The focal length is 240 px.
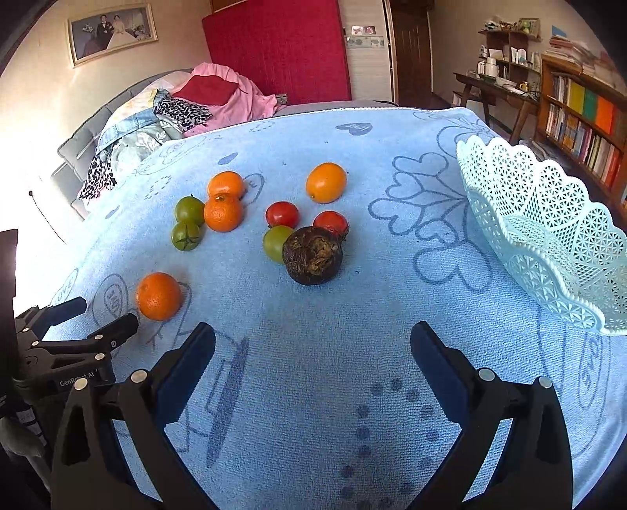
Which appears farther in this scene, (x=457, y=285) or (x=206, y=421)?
(x=457, y=285)

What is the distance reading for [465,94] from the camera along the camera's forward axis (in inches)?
67.17

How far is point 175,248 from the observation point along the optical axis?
0.220 m

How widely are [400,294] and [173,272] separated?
193 millimetres

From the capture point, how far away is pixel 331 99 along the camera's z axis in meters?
2.493

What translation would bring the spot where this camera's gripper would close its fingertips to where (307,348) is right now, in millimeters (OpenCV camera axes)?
(-3, 18, 8)

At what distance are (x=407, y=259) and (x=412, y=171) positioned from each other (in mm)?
133

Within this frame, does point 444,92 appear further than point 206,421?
Yes

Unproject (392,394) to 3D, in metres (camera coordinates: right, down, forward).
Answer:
(0.044, 0.074, 0.110)

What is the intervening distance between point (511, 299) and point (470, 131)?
340mm

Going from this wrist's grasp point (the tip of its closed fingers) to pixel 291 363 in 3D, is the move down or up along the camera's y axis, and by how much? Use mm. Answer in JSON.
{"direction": "down", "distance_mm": 26}

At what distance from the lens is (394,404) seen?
0.106 metres

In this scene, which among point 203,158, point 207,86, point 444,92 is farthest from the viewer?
point 444,92

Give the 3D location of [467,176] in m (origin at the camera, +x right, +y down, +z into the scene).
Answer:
(0.091, -0.047, 0.113)

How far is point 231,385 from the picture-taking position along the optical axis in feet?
0.414

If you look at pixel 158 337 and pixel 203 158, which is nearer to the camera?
pixel 158 337

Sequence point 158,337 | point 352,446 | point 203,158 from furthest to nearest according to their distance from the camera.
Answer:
point 203,158
point 158,337
point 352,446

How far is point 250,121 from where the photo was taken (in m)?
1.480

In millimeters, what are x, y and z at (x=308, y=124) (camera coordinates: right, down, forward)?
(-5, -247, 404)

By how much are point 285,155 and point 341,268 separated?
21.5 centimetres

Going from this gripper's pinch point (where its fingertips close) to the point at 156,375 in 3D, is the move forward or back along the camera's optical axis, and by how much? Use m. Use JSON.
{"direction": "back", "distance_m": 0.066}

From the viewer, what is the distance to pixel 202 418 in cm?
11.1

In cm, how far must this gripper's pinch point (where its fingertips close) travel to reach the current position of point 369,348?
3.7

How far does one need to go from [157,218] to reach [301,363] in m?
0.259

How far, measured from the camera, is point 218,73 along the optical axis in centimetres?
151.2

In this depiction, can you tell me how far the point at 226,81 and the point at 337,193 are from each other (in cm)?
197.8

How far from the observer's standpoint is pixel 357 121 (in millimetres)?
386
